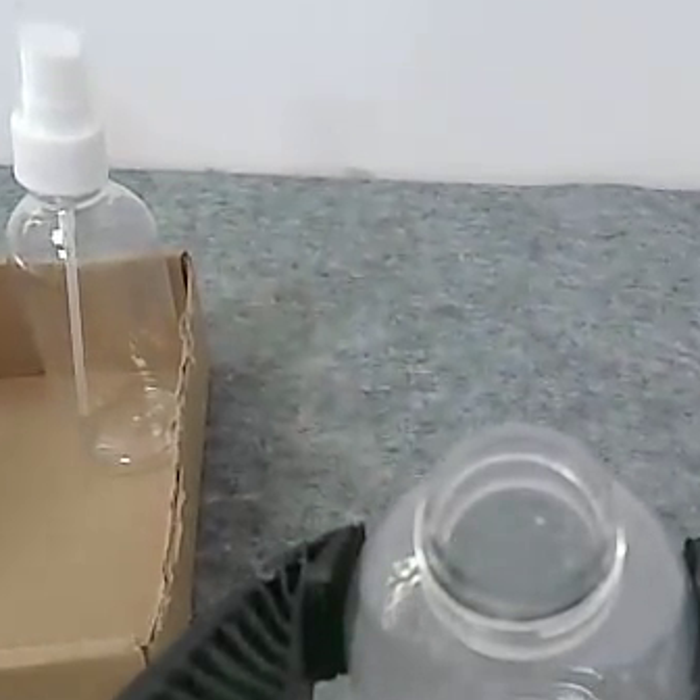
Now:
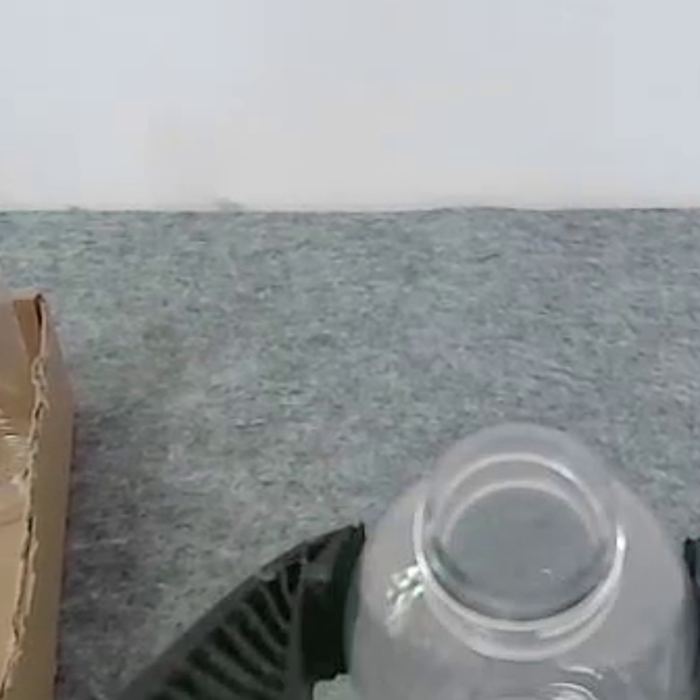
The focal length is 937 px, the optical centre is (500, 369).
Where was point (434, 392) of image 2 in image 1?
[559, 369]
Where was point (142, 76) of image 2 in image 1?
[284, 40]
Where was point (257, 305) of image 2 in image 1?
[384, 272]
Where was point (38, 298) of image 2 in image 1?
[184, 256]
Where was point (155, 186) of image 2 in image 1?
[288, 151]
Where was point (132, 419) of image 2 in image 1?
[263, 379]
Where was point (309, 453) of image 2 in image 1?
[433, 422]
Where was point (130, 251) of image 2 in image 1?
[262, 213]
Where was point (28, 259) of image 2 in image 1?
[166, 217]
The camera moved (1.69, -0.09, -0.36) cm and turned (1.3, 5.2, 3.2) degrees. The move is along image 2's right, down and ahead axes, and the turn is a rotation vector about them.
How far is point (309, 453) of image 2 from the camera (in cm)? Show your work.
Match in image 1: (433, 422)
Lens distortion: small
Without the rotation = (433, 422) rotated by (-1.3, -5.2, -3.2) degrees = (350, 450)
Shift in x = 350 − 309 = 41 px
Pixels from centre = 350 − 500 = -150 px
Depth = (focal length × move right − pixels from centre × move ahead) / shift = (937 × 1.69 − (-150) × (-0.36)) / 41 = (1583.53 − 54) / 41 = 1529.53 / 41 = 37.3 cm
